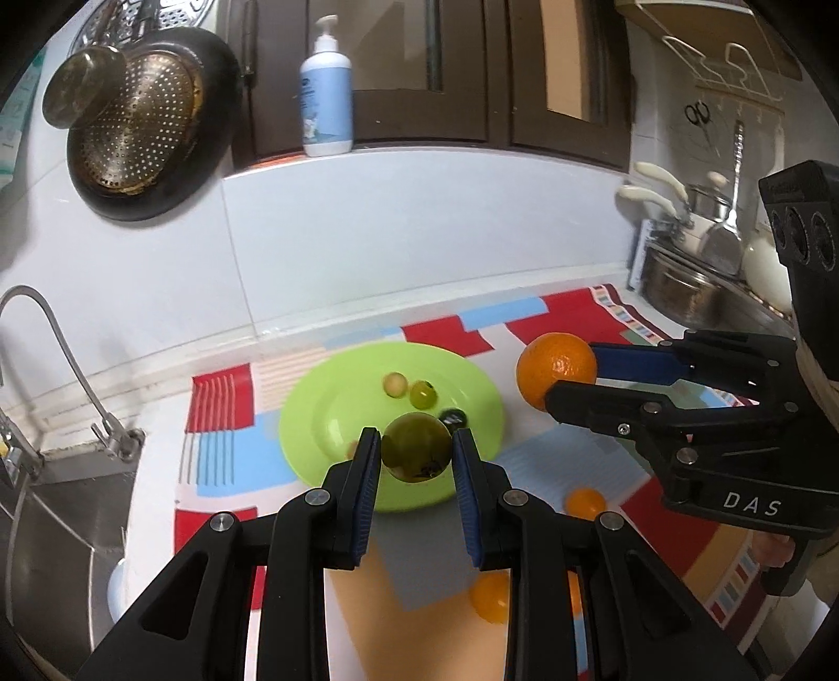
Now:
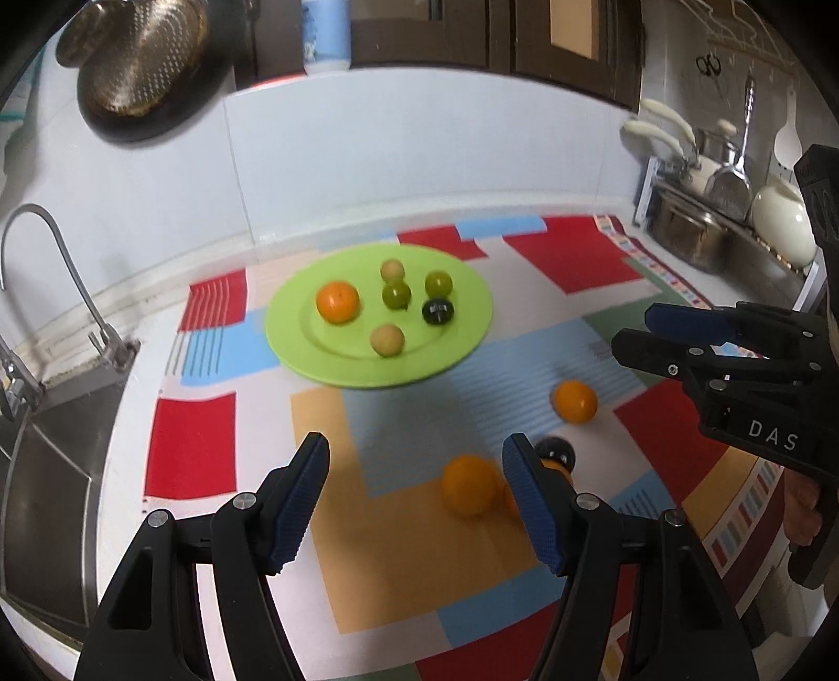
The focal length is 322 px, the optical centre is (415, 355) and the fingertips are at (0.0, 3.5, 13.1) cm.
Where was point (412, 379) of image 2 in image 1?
[433, 501]
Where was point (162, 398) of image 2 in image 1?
[179, 510]
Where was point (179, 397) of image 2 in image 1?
[197, 509]
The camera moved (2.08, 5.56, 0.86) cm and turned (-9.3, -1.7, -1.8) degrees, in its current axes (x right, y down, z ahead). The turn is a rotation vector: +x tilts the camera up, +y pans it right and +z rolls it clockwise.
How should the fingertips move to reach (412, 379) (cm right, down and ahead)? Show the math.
Same point in image 1: (433, 501)
Lens distortion: too large to triangulate
Depth by eye ≈ 23.2 cm
Right of the camera = (x − centre x) × depth / focal length = (412 − 415) × 23.2 / 322 = -0.2 cm
Down from the camera = (y − centre y) × depth / focal length = (379 − 355) × 23.2 / 322 = 1.7 cm
Offset = (right, down, depth) − fingertips = (-0.2, 1.7, 23.2) − (0.0, 3.5, 13.1) = (-0.2, -1.8, 10.1) cm
Between the fingers? no
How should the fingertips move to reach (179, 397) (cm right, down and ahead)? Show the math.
Same point in image 1: (197, 509)
Lens distortion: too large to triangulate
Depth by eye ≈ 23.1 cm
Right of the camera ≈ -21.2 cm
Down from the camera ≈ 3.8 cm
Offset = (right, down, depth) − fingertips = (-21.2, 3.8, 23.1) − (0.0, 3.5, 13.1) = (-21.2, 0.3, 10.0) cm
Between the fingers? no
